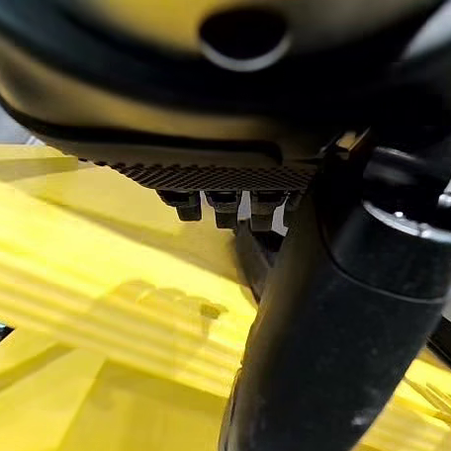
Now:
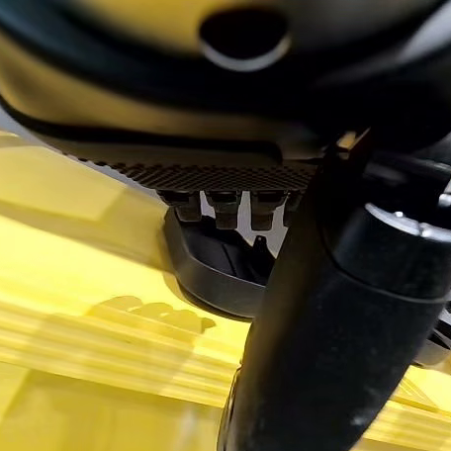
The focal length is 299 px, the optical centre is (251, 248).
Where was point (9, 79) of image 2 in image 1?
on the gripper
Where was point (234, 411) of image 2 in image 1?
on the gripper
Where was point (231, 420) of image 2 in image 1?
on the gripper
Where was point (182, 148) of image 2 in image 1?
on the gripper
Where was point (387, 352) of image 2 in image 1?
on the gripper
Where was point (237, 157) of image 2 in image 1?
on the gripper
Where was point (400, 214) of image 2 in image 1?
on the gripper
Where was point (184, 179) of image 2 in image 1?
on the gripper
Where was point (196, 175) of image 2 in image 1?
on the gripper
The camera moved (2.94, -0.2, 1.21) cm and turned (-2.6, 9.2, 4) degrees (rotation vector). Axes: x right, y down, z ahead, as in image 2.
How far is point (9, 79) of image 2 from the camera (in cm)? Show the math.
Same point in image 1: it moves with the camera, so can't triangulate
Depth ≈ 5.1 cm
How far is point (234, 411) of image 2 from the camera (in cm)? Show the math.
Same point in image 1: it moves with the camera, so can't triangulate
Depth ≈ 9.7 cm
